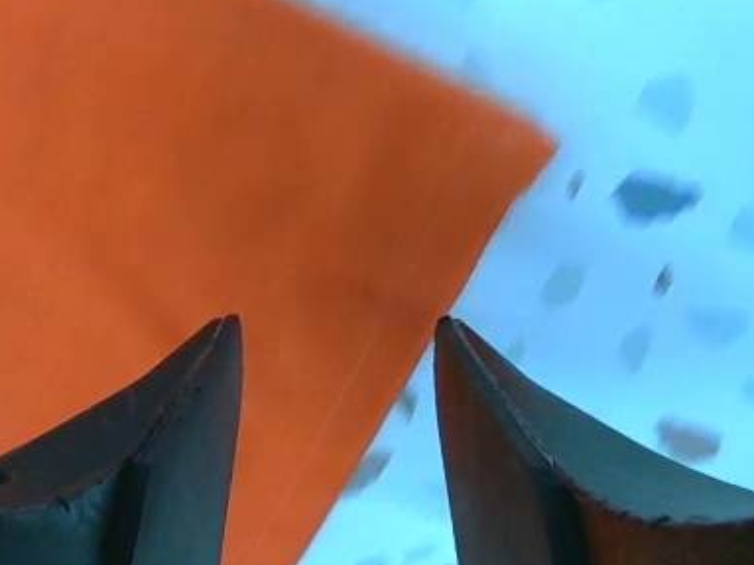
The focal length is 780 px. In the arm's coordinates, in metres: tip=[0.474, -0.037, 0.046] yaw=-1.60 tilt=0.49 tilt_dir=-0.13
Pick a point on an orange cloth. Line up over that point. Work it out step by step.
Orange cloth: at (8, 142)
Where the gripper would land: (329, 267)
Gap right in the picture ≈ -0.069 m
Gap up in the picture ≈ 0.031 m
Picture right, in the arm's axes = (cos(yaw), sin(yaw)) = (cos(-1.60), sin(-1.60)) = (-0.029, -1.000)
Picture up, in the arm's axes = (-sin(yaw), cos(yaw)) = (1.000, -0.029)
Move = gap right × picture right + gap up × picture up = -0.069 × (-0.029, -1.000) + 0.031 × (1.000, -0.029) = (0.033, 0.068) m
New position = tip + move = (0.474, -0.037) + (0.033, 0.068) = (0.507, 0.031) m
Distance to move = √(0.033² + 0.068²) = 0.076 m
Lined up before moving (within 0.02 m)? 0.076 ≥ 0.02, so no
